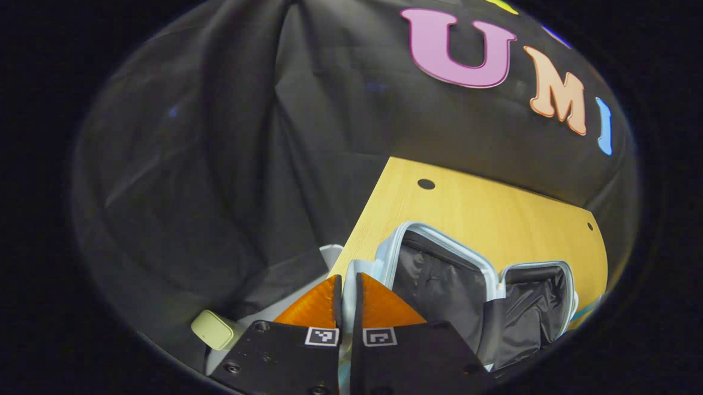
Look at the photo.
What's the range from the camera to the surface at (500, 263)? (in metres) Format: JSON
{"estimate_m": 0.299}
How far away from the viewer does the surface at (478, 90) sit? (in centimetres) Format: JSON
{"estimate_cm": 36.5}
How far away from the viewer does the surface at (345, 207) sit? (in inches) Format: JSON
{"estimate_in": 32.9}
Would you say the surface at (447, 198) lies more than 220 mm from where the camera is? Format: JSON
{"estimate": true}
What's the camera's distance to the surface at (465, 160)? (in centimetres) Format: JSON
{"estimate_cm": 54.5}
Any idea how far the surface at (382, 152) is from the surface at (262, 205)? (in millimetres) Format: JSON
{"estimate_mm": 460}
